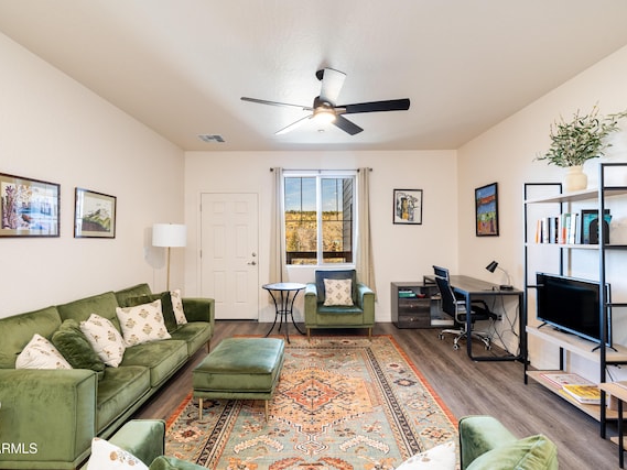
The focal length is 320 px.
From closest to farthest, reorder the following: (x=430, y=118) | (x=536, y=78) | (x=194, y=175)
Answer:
(x=536, y=78)
(x=430, y=118)
(x=194, y=175)

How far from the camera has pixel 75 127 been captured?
284 centimetres

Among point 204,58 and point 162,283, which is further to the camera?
point 162,283

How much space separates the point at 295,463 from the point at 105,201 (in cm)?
296

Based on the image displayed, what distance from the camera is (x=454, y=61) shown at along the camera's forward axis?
2549mm

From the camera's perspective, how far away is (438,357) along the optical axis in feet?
11.9

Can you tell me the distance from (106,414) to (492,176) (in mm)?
4646

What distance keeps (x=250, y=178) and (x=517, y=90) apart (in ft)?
12.1

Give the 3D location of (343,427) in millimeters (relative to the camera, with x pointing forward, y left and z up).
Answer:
(2305, -214, -1392)

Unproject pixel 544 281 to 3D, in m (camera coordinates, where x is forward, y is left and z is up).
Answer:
(2.91, -2.10, -0.42)

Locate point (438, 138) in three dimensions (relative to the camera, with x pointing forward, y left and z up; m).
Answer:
(4.58, -1.78, 1.39)

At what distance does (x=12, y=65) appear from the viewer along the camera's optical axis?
2.24 metres

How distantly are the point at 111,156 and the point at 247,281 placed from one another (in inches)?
103

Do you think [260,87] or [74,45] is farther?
[260,87]

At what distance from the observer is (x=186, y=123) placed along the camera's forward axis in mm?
3912

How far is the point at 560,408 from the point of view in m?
2.53

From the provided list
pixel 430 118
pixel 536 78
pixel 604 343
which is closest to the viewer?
pixel 604 343

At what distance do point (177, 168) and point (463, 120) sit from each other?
4070mm

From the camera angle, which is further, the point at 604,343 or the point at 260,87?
the point at 260,87

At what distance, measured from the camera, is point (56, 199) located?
2.63 meters

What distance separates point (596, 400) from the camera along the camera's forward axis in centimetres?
228

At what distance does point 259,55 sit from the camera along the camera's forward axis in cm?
244

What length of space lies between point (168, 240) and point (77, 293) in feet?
3.72
